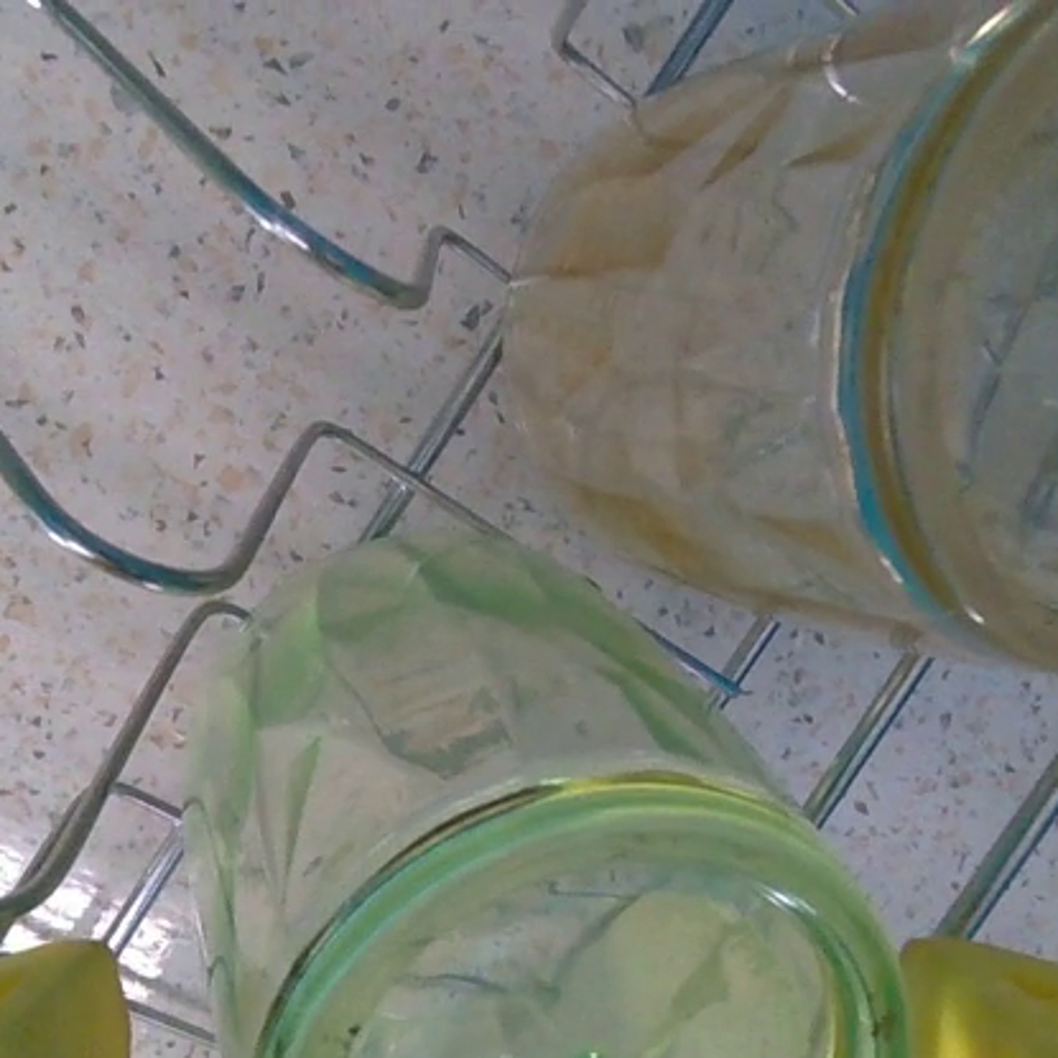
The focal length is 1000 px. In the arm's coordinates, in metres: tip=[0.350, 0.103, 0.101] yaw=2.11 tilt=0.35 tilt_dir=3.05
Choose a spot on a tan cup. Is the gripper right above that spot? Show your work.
Tan cup: at (819, 332)
Where the gripper would land: (508, 992)
Offset right in the image: about 0.022 m
Offset up in the image: about 0.059 m
Image right, in the arm's axes = (cos(yaw), sin(yaw)) = (cos(2.11), sin(2.11)) = (-0.513, 0.858)
Image up, in the arm's axes = (-sin(yaw), cos(yaw)) = (-0.858, -0.513)
Move = offset right * image right + offset up * image up = 0.022 * (-0.513, 0.858) + 0.059 * (-0.858, -0.513) = (-0.062, -0.011) m
New position = tip + move = (0.350, 0.103) + (-0.062, -0.011) = (0.288, 0.092) m
Distance to move = sqrt((-0.062)^2 + (-0.011)^2) = 0.063 m
Lined up (within 0.02 m)? 0.063 >= 0.02, so no
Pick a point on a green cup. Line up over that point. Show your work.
Green cup: at (439, 740)
Where the gripper would land: (508, 992)
Offset right in the image: about -0.005 m
Offset up in the image: about 0.024 m
Image right, in the arm's axes = (cos(yaw), sin(yaw)) = (cos(2.11), sin(2.11)) = (-0.513, 0.858)
Image up, in the arm's axes = (-sin(yaw), cos(yaw)) = (-0.858, -0.513)
Move = offset right * image right + offset up * image up = -0.005 * (-0.513, 0.858) + 0.024 * (-0.858, -0.513) = (-0.018, -0.017) m
New position = tip + move = (0.350, 0.103) + (-0.018, -0.017) = (0.332, 0.086) m
Distance to move = sqrt((-0.018)^2 + (-0.017)^2) = 0.025 m
Already lined up (within 0.02 m)? 0.025 >= 0.02, so no
